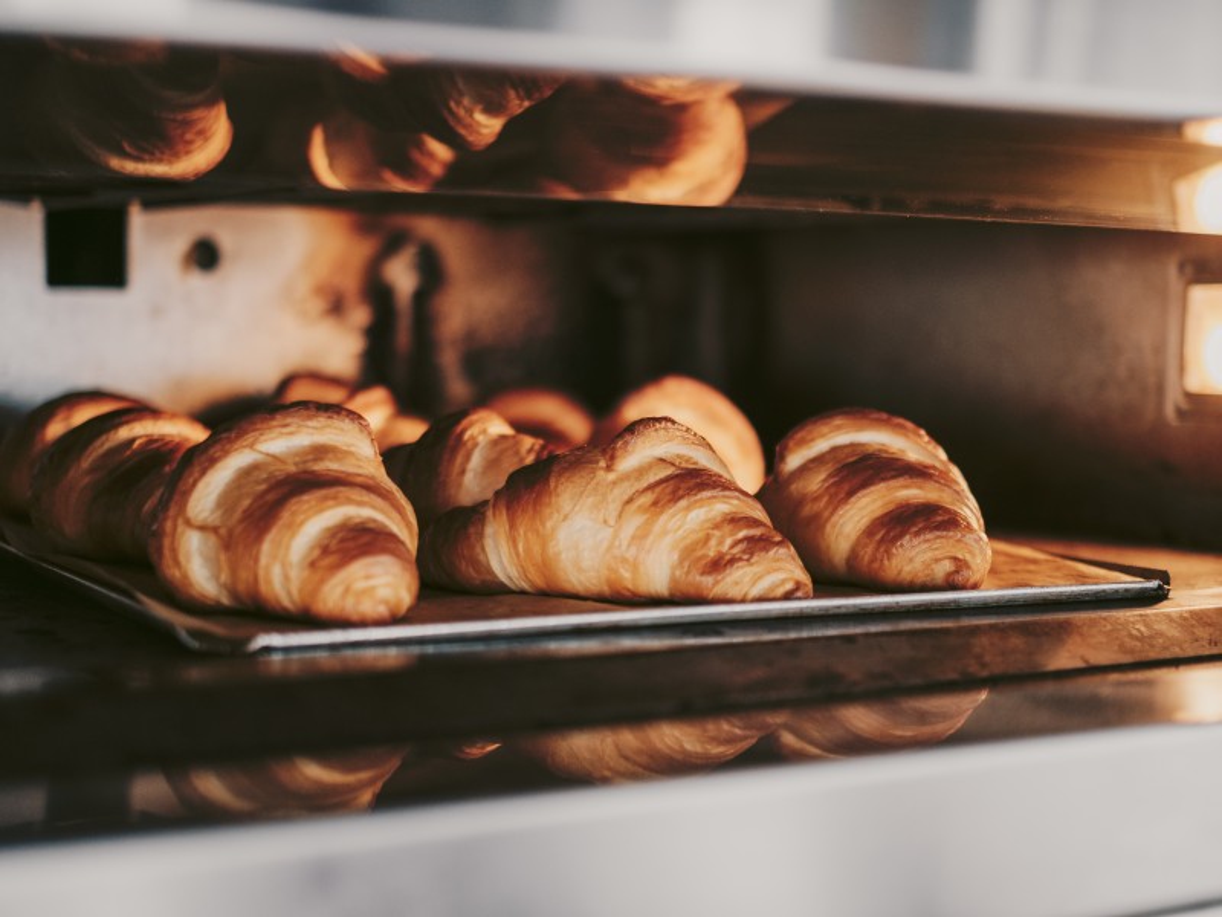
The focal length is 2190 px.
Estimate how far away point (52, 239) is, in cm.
109.4
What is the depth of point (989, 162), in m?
0.820
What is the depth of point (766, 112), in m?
0.768
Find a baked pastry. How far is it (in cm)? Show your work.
Location: (619, 528)
Edge pixels: (426, 531), (772, 528)
Size in pixels = √((772 − 426)² + (531 − 528)²) = 346 px
Physical size ≈ 13.0 cm
Depth = focal length × physical size / size in pixels = 2190 × 13.0 / 346 = 82.3 cm
